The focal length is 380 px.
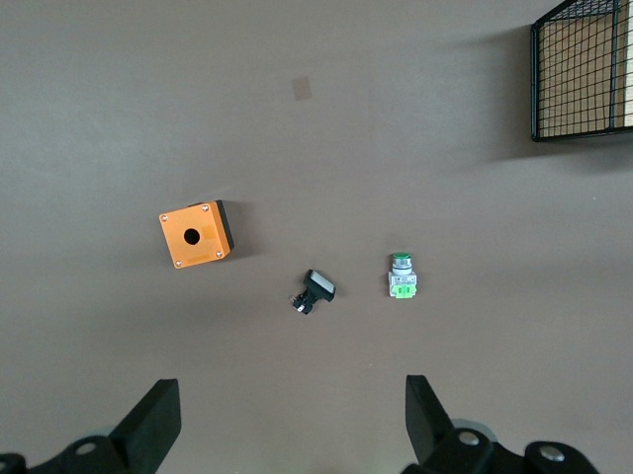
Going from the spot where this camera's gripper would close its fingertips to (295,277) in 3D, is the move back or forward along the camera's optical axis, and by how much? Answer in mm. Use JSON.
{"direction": "forward", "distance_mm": 422}

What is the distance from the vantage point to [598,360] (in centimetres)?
61.1

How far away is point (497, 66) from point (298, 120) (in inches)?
11.19

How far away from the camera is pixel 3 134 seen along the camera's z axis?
0.545m

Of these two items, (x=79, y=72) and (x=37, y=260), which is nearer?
(x=79, y=72)

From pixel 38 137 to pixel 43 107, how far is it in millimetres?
44

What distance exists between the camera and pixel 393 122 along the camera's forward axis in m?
0.540

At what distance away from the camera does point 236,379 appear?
622 millimetres

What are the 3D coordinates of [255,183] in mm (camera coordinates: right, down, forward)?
(-93, -84, 557)

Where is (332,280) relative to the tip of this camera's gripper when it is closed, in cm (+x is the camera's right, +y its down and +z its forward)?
(3.0, -0.1, 42.3)

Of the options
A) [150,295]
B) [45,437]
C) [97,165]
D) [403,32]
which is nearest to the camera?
[403,32]

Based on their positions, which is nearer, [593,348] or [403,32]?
[403,32]

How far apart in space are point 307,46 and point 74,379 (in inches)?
24.92

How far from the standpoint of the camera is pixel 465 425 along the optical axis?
633 mm

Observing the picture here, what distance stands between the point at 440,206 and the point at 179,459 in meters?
0.604

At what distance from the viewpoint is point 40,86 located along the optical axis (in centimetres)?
53.2

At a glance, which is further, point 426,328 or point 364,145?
point 426,328

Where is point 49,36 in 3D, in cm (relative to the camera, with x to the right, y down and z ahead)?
(-36.8, -28.0, 51.9)

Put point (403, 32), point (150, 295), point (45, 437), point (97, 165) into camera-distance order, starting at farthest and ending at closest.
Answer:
1. point (45, 437)
2. point (150, 295)
3. point (97, 165)
4. point (403, 32)

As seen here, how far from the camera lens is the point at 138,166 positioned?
1.817 feet

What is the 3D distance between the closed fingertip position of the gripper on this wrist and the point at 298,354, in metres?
0.464

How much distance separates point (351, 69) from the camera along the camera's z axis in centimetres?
52.6

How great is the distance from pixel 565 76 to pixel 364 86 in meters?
0.261

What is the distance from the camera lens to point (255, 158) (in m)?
0.550

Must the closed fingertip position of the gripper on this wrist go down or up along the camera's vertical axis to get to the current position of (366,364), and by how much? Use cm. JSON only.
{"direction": "down", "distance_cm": 13.7}

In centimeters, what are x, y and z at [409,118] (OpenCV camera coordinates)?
(12.7, -17.2, 53.9)

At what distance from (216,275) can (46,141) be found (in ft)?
1.010
